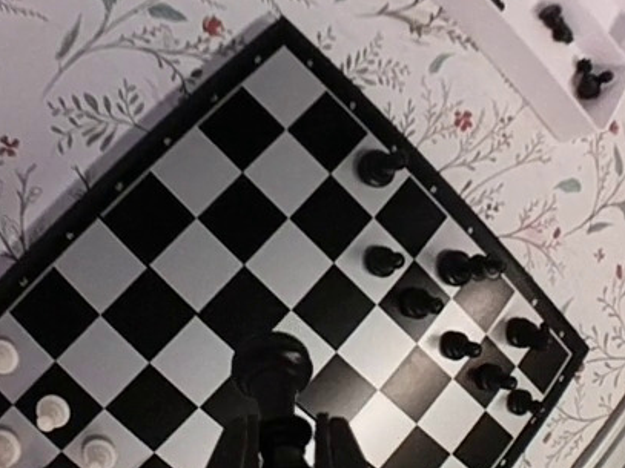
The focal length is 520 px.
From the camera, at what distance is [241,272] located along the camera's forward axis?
0.246 meters

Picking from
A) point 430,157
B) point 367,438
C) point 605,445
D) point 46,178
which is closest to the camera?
point 46,178

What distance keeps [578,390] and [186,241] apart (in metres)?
0.275

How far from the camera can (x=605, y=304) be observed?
1.091 ft

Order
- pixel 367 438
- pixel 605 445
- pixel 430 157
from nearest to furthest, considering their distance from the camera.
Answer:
pixel 367 438
pixel 430 157
pixel 605 445

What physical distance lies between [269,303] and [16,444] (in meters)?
0.141

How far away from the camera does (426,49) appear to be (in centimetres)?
30.5

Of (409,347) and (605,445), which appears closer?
(409,347)

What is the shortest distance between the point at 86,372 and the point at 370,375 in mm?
138

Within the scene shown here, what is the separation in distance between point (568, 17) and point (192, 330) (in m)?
0.328

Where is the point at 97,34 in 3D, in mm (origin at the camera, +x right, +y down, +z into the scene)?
(-115, -105, 249)

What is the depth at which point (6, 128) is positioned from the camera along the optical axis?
23.3 centimetres

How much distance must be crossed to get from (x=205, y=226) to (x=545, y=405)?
230 millimetres

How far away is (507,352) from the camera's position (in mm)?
286

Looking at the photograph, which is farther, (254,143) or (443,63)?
(443,63)

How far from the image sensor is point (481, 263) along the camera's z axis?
246mm

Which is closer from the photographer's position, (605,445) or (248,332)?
(248,332)

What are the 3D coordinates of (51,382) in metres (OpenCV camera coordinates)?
(-0.119, 0.072, 0.217)

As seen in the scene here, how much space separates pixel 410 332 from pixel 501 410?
8.0 centimetres

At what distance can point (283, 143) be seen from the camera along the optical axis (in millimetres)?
257

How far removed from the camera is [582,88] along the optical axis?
1.090 ft

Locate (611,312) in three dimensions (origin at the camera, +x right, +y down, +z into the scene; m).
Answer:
(0.215, 0.061, 0.334)

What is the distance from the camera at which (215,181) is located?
0.808 feet
